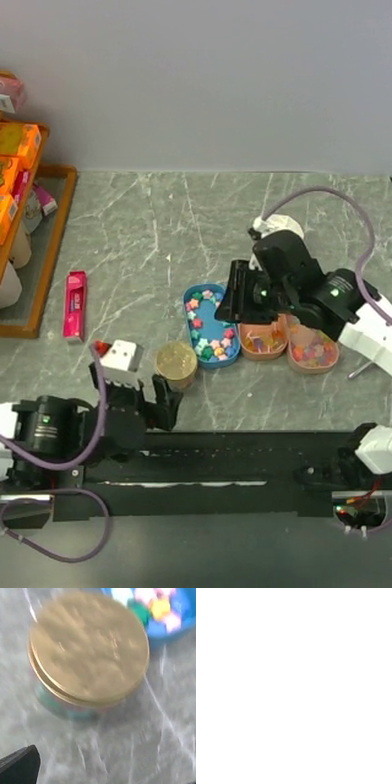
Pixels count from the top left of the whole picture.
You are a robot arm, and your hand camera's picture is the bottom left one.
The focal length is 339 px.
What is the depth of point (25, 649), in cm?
28.2
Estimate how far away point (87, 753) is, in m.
0.280
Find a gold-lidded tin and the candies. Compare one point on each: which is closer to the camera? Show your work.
Gold-lidded tin: pixel (89, 647), depth ≈ 23.1 cm
Candies: pixel (149, 591), depth ≈ 31.7 cm
Depths: 23.1 < 31.7
Answer: gold-lidded tin
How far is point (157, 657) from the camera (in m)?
0.323
